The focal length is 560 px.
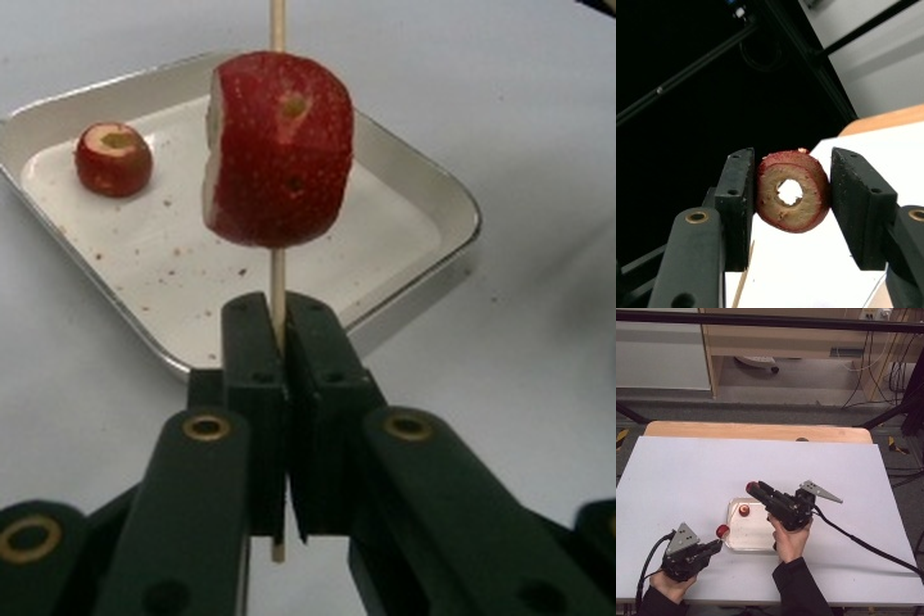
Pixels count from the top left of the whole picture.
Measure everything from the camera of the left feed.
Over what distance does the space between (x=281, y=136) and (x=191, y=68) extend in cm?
21.4

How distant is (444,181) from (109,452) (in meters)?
0.172

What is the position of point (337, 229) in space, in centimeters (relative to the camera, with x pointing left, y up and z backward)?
(-1.1, 3.1, -22.8)

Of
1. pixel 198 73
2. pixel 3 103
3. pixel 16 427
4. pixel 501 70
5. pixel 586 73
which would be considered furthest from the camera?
pixel 586 73

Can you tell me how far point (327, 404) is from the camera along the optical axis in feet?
0.244

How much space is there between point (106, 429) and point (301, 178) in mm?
111

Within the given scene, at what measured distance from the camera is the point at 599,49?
41.8 centimetres

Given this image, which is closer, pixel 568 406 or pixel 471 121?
pixel 568 406

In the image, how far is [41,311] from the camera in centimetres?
16.9

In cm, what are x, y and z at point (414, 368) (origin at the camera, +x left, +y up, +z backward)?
(-3.5, -2.0, -19.6)

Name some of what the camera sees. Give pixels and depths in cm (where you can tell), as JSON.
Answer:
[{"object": "thin wooden skewer", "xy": [278, 273]}, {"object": "tray", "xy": [439, 204], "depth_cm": 24.4}]

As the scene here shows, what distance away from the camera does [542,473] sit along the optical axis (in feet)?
0.600

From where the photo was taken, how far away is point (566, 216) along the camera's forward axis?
277 millimetres

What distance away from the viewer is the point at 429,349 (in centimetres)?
20.3

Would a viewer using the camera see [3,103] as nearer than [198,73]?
Yes

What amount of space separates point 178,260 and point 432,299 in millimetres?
96

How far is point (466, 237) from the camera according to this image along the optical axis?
0.741 ft

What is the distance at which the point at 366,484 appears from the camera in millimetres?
68
